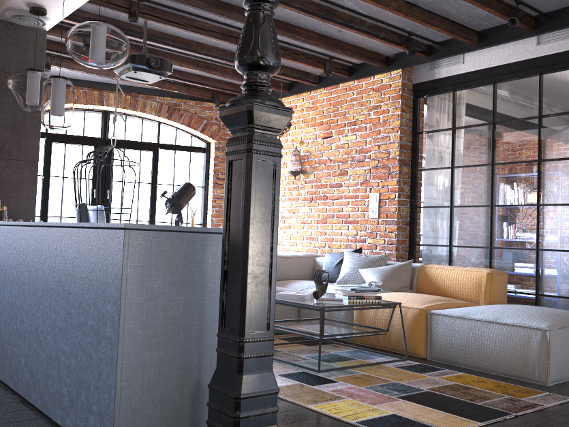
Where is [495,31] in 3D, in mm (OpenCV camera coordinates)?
(1820, -1574, 5274)

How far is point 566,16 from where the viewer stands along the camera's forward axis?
4.80m

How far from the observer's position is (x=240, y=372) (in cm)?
200

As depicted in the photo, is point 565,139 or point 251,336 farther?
point 565,139

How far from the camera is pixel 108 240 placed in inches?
86.1

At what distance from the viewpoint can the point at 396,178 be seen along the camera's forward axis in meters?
6.08

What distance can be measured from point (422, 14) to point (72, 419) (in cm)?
401

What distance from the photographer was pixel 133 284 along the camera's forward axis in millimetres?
2107

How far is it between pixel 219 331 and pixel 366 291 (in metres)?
2.13

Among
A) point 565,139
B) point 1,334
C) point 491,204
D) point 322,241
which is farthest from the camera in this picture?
point 322,241

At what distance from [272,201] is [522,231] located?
378 cm

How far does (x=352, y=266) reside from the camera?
5677 millimetres

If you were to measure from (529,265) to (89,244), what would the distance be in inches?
159

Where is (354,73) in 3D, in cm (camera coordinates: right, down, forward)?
(75, -151, 654)

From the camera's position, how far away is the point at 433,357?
430cm

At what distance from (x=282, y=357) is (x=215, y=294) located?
191 cm

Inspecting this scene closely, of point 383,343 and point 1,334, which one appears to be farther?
point 383,343

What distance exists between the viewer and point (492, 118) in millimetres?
5514

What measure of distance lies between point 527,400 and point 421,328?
1.16 meters

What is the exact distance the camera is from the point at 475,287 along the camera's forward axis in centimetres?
492

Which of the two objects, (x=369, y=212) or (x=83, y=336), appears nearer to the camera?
(x=83, y=336)

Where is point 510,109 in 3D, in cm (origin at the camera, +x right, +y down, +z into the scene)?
(200, -92, 540)

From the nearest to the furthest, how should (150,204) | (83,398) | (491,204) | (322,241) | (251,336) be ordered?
(251,336)
(83,398)
(491,204)
(322,241)
(150,204)
